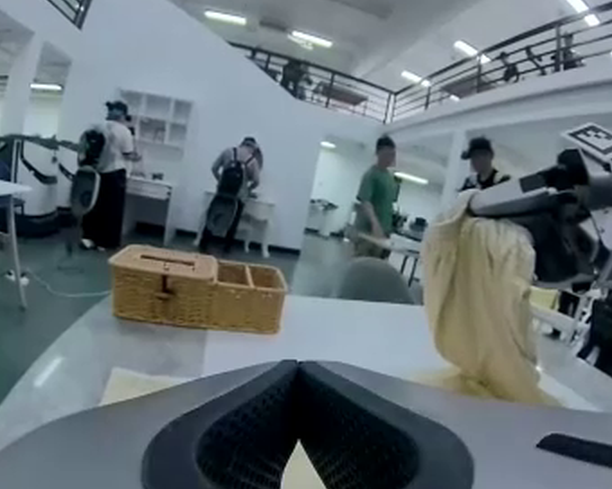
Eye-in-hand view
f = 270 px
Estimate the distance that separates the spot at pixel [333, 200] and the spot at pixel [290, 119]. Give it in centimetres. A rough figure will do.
311 cm
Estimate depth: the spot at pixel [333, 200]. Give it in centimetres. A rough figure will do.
666 cm
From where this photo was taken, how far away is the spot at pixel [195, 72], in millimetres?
3187 mm
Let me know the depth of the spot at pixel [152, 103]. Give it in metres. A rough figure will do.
3.09 m
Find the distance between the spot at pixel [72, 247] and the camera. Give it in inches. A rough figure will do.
90 in
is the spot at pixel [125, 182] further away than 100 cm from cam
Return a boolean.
true
